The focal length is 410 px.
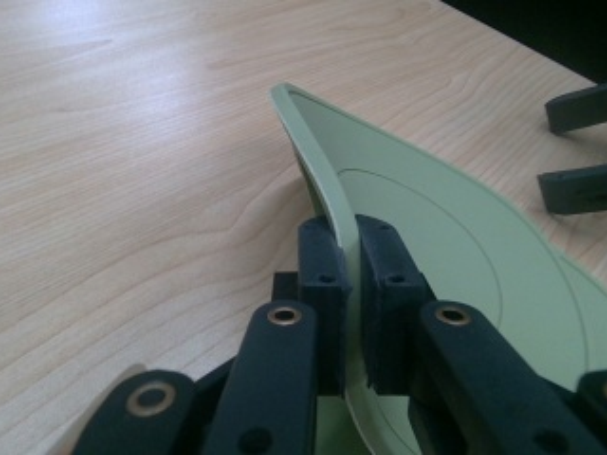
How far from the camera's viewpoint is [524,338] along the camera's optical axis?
0.535 feet

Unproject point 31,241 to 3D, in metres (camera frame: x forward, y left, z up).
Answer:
(0.156, 0.105, -0.006)

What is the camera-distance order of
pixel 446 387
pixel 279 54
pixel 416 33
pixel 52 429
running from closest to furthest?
1. pixel 446 387
2. pixel 52 429
3. pixel 279 54
4. pixel 416 33

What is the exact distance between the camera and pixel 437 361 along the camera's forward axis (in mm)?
64

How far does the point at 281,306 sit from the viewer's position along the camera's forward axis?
2.93 inches

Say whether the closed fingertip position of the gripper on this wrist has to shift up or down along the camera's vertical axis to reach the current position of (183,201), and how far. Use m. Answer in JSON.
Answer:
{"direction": "up", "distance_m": 0.019}

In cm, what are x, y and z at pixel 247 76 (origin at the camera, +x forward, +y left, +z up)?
(25.5, 3.5, 9.4)

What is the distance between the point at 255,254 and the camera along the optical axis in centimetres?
17.3

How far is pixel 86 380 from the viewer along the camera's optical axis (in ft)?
0.425

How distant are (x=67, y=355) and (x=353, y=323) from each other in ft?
0.329

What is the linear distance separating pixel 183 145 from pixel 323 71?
4.77 inches

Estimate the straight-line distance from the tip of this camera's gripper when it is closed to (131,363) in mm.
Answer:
79

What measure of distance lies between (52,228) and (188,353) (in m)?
0.077

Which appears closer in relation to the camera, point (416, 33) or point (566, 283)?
point (566, 283)

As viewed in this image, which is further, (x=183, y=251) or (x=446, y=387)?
(x=183, y=251)

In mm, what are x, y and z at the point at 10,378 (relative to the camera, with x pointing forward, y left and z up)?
(126, 91, -47)

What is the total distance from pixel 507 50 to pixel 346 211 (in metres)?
0.345

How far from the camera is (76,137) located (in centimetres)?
19.5

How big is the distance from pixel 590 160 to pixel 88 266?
0.303 meters

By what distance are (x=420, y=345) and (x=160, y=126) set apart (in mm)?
184

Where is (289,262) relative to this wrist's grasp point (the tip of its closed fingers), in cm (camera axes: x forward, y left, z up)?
(6.0, 1.5, -0.7)

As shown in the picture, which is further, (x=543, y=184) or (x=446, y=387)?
(x=543, y=184)

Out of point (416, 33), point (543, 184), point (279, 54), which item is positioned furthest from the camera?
point (416, 33)

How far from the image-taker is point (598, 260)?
21.3cm

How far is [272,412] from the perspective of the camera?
52 mm

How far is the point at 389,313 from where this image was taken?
79 millimetres

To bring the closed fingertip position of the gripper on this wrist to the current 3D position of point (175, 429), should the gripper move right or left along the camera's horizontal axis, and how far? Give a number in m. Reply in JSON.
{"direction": "left", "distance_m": 0.025}
